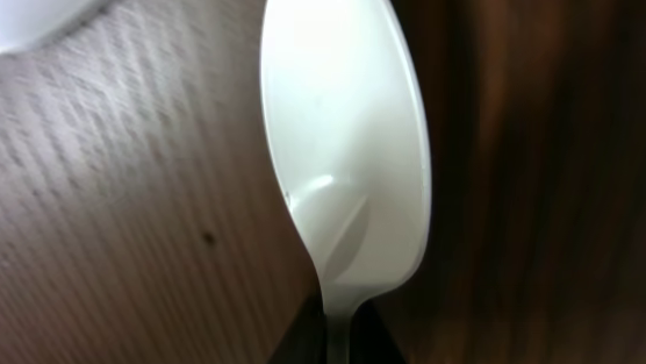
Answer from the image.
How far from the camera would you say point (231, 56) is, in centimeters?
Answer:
7.3 cm
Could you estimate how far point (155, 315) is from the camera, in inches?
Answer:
4.2 in
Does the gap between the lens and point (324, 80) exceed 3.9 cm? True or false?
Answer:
true
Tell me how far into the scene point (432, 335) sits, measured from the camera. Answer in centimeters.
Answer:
10.4 cm
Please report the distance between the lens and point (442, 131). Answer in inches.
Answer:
3.0 in
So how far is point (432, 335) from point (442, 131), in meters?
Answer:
0.060 m
